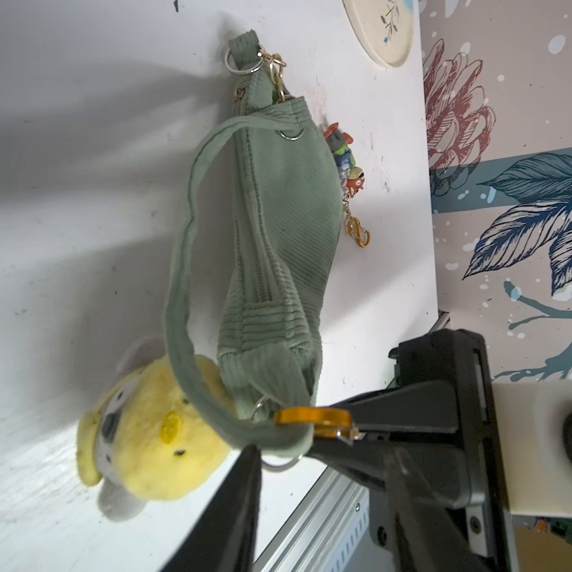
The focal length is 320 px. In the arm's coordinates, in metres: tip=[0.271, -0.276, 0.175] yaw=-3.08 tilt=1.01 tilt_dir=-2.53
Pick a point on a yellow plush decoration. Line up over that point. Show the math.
Yellow plush decoration: at (152, 446)
Going straight down, the gripper lands at: (193, 405)
Gap right in the picture ≈ -0.015 m
Gap up in the picture ≈ -0.012 m
Picture right, in the arm's axes = (cos(yaw), sin(yaw)) = (cos(-3.08), sin(-3.08)) = (-0.998, -0.062)
Picture up, in the arm's axes = (-sin(yaw), cos(yaw)) = (0.062, -0.998)
Move = gap right × picture right + gap up × picture up = -0.015 × (-0.998, -0.062) + (-0.012) × (0.062, -0.998) = (0.014, 0.013) m
New position = tip + move = (0.271, -0.276) + (0.014, 0.013) = (0.285, -0.263) m
Length of the move = √(0.014² + 0.013²) = 0.019 m
Lined up before moving (within 0.02 m)? 0.019 < 0.02, so yes
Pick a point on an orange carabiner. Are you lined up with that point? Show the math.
Orange carabiner: at (313, 417)
Going straight down, the gripper lands at: (193, 405)
Gap right in the picture ≈ 0.015 m
Gap up in the picture ≈ 0.004 m
Picture right, in the arm's axes = (cos(yaw), sin(yaw)) = (cos(-3.08), sin(-3.08)) = (-0.998, -0.062)
Picture up, in the arm's axes = (-sin(yaw), cos(yaw)) = (0.062, -0.998)
Move = gap right × picture right + gap up × picture up = 0.015 × (-0.998, -0.062) + 0.004 × (0.062, -0.998) = (-0.015, -0.005) m
New position = tip + move = (0.271, -0.276) + (-0.015, -0.005) = (0.256, -0.281) m
Length of the move = √((-0.015)² + (-0.005)²) = 0.016 m
Lined up (within 0.02 m)? 0.016 < 0.02, so yes
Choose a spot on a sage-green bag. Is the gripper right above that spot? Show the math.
Sage-green bag: at (286, 208)
Going straight down, the gripper lands at: (193, 405)
Gap right in the picture ≈ 0.083 m
Gap up in the picture ≈ 0.095 m
Picture right, in the arm's axes = (cos(yaw), sin(yaw)) = (cos(-3.08), sin(-3.08)) = (-0.998, -0.062)
Picture up, in the arm's axes = (-sin(yaw), cos(yaw)) = (0.062, -0.998)
Move = gap right × picture right + gap up × picture up = 0.083 × (-0.998, -0.062) + 0.095 × (0.062, -0.998) = (-0.077, -0.100) m
New position = tip + move = (0.271, -0.276) + (-0.077, -0.100) = (0.194, -0.376) m
Length of the move = √((-0.077)² + (-0.100)²) = 0.126 m
Lined up (within 0.02 m)? 0.126 ≥ 0.02, so no
